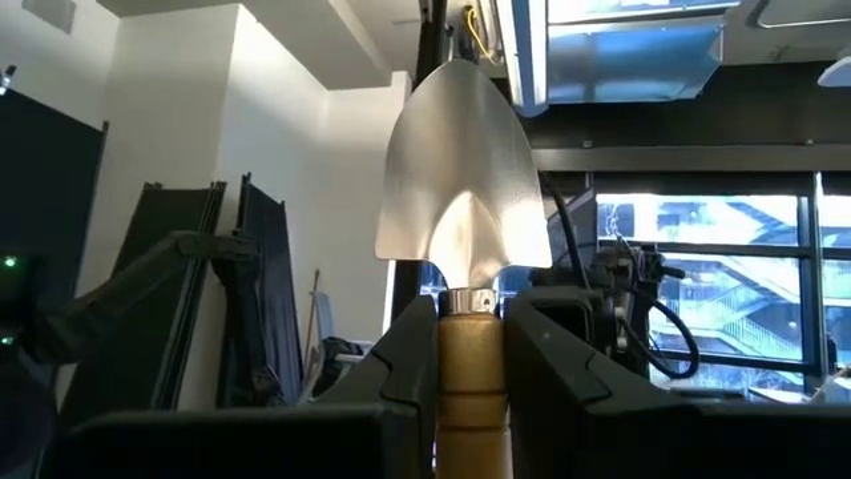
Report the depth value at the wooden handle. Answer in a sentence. The camera sees the wooden handle at a depth of 8.9 cm.
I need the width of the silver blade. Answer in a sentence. The span of the silver blade from edge to edge is 4.1 cm.
